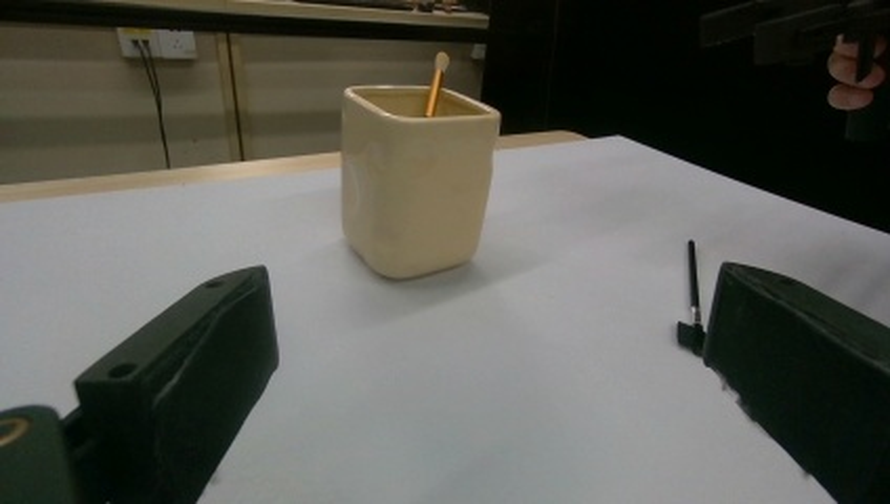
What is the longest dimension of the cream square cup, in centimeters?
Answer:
13.6 centimeters
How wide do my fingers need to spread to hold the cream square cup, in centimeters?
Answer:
9.7 centimeters
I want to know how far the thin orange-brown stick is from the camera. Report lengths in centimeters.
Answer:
31.8 centimeters
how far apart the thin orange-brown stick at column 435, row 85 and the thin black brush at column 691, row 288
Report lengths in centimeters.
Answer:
23.8 centimeters
